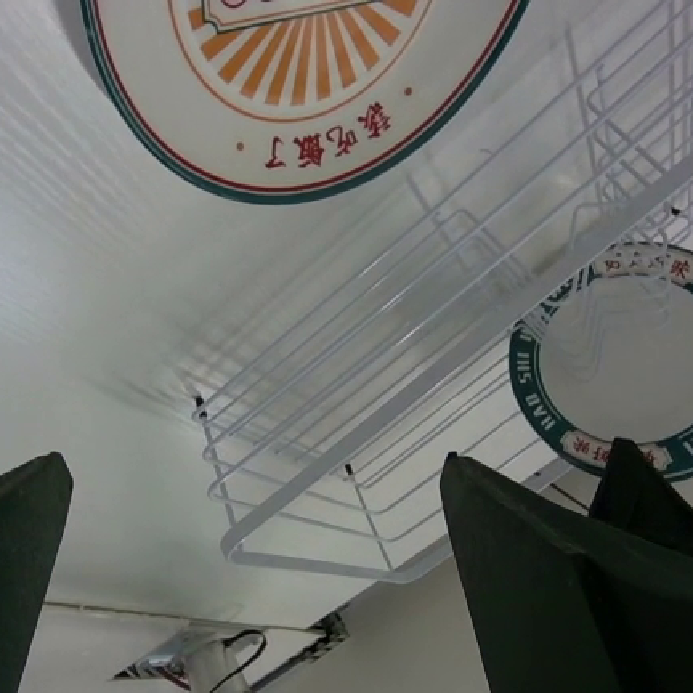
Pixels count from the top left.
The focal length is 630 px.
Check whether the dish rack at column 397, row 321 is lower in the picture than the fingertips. no
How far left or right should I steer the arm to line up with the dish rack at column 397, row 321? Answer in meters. right by 0.095
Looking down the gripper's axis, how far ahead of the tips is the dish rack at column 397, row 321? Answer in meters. 0.252
